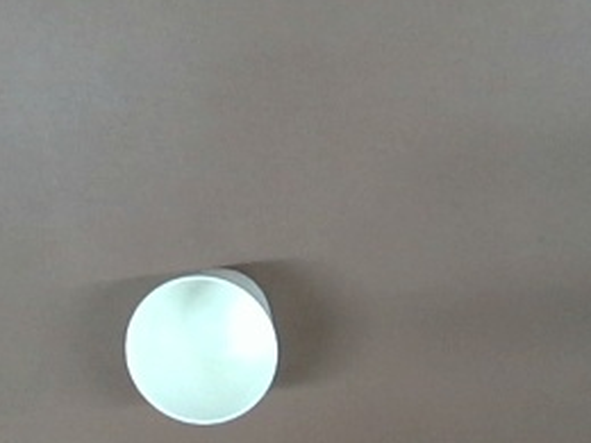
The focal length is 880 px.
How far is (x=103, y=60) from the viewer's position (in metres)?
0.505

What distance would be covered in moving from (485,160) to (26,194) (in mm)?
266

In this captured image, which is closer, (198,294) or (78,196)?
(198,294)

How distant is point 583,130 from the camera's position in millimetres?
507

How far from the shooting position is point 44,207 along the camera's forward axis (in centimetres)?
51.6

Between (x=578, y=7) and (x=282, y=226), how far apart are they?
20.4 cm

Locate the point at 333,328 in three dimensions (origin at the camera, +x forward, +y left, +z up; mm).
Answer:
(522, -22, -64)

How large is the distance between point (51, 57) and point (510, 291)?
297 millimetres

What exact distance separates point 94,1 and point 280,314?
0.681 ft

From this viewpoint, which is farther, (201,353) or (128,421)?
(128,421)

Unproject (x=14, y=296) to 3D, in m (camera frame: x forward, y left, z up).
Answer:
(0.522, 0.168, -0.045)

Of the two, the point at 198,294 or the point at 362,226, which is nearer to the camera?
the point at 198,294

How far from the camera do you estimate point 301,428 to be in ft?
1.738

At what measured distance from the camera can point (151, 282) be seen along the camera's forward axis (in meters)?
0.521

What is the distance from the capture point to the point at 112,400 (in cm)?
52.9

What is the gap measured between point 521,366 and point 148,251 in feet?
0.761

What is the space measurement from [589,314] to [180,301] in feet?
0.787

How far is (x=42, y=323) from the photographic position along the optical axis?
20.63 inches

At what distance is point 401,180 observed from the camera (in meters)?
0.511

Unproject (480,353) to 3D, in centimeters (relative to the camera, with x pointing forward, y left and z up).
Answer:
(52.3, -11.0, -7.9)

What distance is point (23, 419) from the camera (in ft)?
1.743
